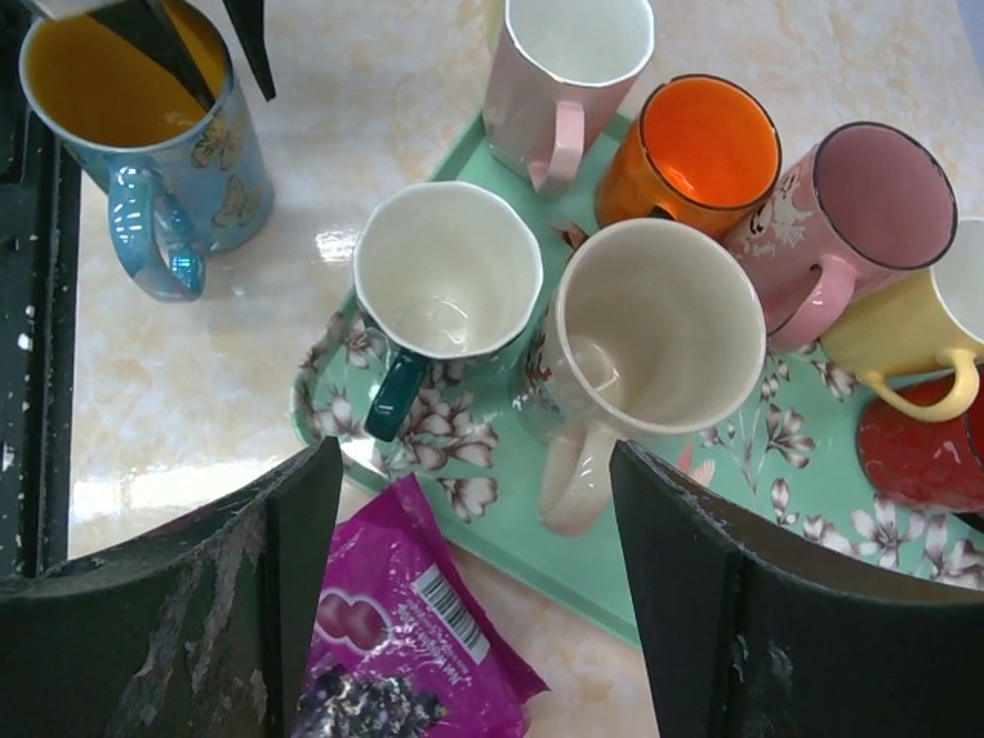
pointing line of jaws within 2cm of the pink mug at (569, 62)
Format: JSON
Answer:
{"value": false}
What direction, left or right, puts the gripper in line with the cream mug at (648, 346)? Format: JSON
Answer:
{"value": "right"}
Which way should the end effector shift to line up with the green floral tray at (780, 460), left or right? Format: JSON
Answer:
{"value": "right"}
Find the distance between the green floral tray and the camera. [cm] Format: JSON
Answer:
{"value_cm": 39.6}
